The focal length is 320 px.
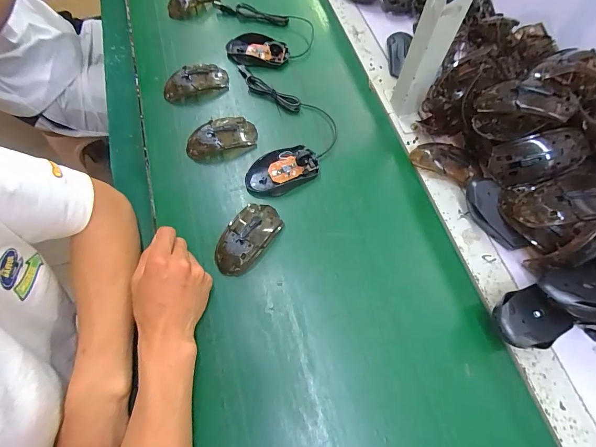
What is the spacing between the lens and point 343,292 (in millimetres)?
425

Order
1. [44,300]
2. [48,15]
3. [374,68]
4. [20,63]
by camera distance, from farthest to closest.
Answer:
[48,15]
[20,63]
[374,68]
[44,300]

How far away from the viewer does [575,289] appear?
1.209ft

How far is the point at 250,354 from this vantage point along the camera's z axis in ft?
1.278

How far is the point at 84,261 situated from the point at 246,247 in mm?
183

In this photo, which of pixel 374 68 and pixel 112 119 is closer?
pixel 112 119

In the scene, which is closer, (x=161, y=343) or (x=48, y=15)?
(x=161, y=343)

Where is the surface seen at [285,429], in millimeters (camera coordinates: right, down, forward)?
(-14, 230, 359)

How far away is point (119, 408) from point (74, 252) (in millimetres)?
176

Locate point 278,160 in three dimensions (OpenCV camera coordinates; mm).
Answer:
(-30, -97, 497)

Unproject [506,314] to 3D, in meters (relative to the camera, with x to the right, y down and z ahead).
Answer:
(0.241, 0.105, 0.372)

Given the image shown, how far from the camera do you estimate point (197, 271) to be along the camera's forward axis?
376 mm

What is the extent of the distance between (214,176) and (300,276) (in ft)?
0.678

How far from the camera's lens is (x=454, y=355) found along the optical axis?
39.6 centimetres

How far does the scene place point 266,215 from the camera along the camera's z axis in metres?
0.454

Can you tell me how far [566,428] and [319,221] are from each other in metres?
0.376

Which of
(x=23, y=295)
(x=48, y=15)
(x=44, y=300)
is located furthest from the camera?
(x=48, y=15)

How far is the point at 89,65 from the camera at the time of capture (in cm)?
88.5

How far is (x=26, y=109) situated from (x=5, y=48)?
0.458ft

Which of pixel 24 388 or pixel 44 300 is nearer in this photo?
pixel 24 388

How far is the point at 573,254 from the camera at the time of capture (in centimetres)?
39.1

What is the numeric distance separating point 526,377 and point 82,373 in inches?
19.77

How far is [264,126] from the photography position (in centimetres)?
53.7
